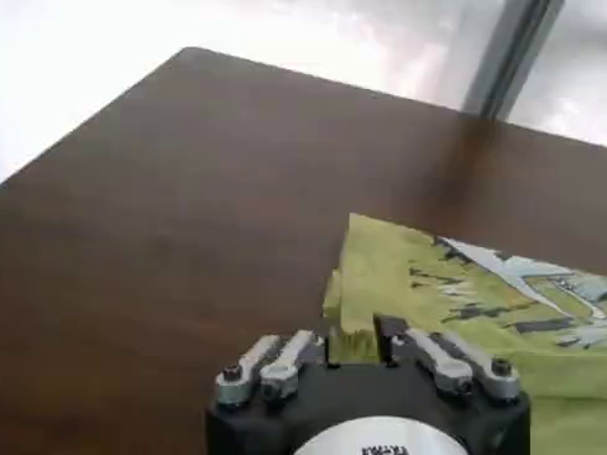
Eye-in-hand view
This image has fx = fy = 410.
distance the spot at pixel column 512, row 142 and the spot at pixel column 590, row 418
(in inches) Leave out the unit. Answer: 16.8
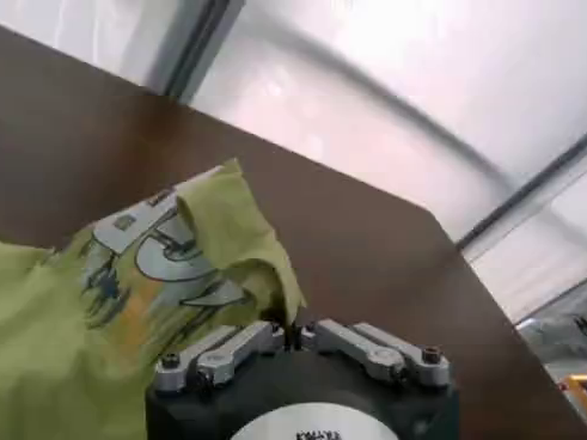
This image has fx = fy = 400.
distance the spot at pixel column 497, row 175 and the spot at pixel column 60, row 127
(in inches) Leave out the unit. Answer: 48.0
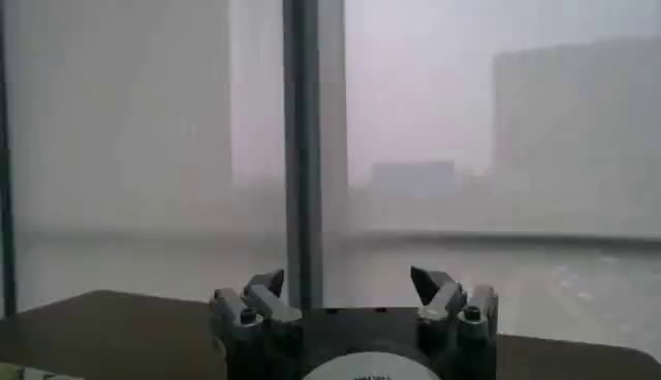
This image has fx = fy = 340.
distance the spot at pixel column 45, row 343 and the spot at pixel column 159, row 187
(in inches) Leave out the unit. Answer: 20.8
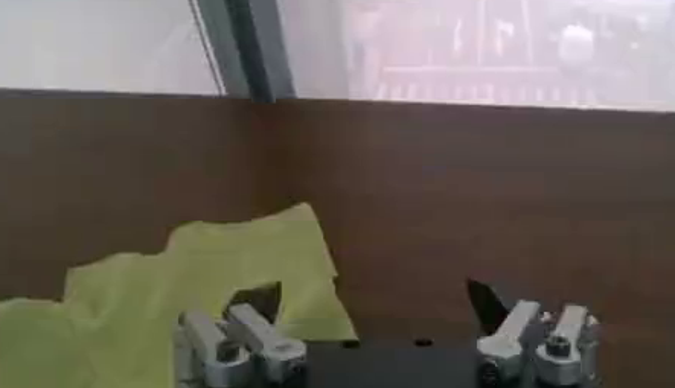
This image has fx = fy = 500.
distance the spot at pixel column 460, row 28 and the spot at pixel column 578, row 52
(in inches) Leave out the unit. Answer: 5.2
